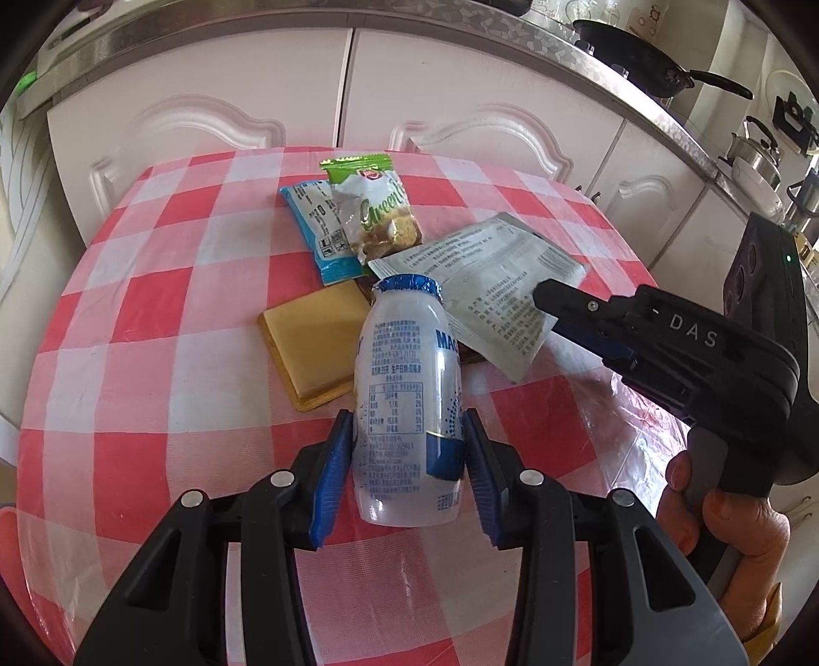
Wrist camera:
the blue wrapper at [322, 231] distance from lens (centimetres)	18.8
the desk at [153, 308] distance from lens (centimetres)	14.6
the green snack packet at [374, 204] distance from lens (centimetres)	16.6
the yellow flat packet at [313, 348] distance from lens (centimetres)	14.6
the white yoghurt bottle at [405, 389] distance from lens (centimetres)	10.1
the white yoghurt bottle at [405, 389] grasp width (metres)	0.038
